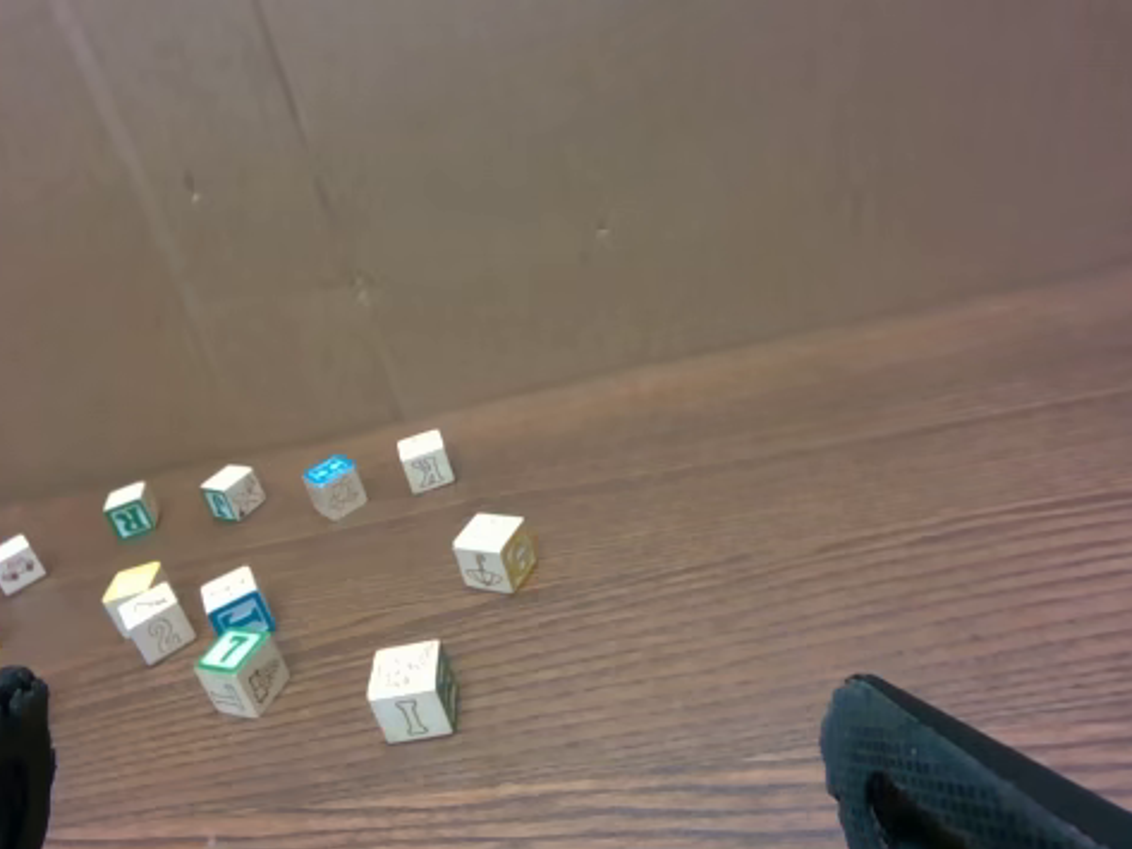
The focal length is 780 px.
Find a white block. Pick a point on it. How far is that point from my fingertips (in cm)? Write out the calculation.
Where the fingertips would meet: pixel (453, 712), depth ≈ 9.5 cm
White block: pixel (410, 689), depth ≈ 32.6 cm
Forward = object depth − fingertip depth = 32.6 − 9.5 = 23.1 cm
Right of the fingertips ≈ -1.9 cm
Down from the fingertips ≈ 7.6 cm
Straight-line distance = √(forward² + right² + down²) = √(23.1² + (-1.9)² + 7.6²) = 24.4 cm
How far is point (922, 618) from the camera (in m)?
0.319
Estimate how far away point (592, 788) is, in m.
0.294
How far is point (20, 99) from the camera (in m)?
0.583
